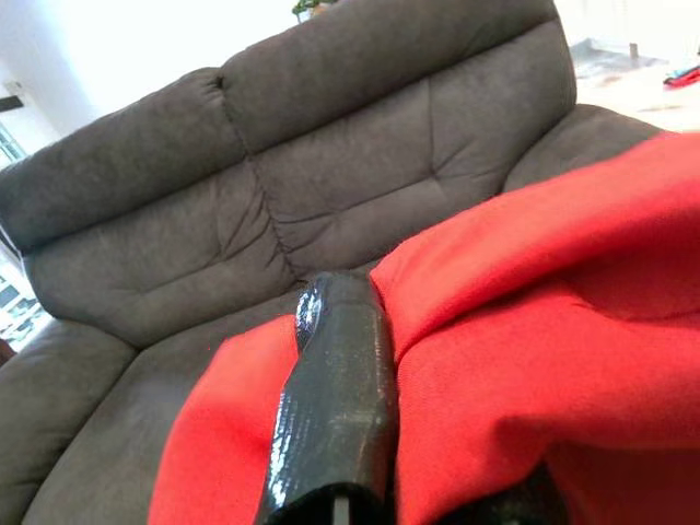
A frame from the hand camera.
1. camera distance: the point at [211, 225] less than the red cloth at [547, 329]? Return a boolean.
False
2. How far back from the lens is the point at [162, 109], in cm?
97.7cm.
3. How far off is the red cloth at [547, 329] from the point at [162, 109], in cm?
107.5cm.
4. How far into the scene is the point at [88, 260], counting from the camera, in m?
1.092m.
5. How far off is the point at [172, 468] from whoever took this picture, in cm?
8.8cm.
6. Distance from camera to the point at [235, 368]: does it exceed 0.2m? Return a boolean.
False
